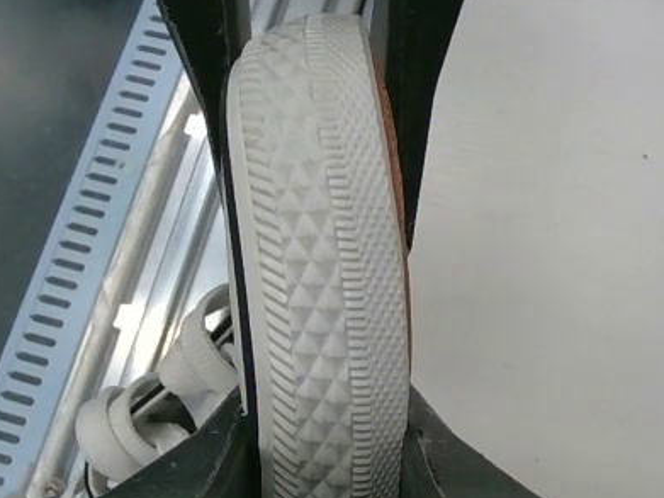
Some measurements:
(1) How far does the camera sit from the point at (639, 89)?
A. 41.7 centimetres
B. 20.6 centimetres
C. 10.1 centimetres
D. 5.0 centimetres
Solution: A
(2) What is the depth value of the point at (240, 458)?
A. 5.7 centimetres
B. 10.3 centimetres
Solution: B
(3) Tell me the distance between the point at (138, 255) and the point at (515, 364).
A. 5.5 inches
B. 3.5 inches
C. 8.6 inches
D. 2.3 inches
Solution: C
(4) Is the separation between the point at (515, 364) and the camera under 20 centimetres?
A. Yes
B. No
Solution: B
